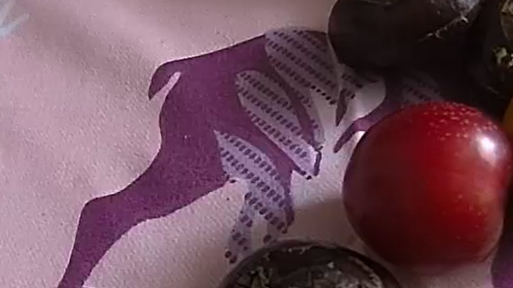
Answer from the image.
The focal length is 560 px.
[request] which way must the red fruit located at (427,178) travel sideways to end up centred in the photo?
[reply] Left
[request] Is the red fruit located at (427,178) more than 0.71 inches wide? Write 1 for yes and 0 for no.
[reply] 1
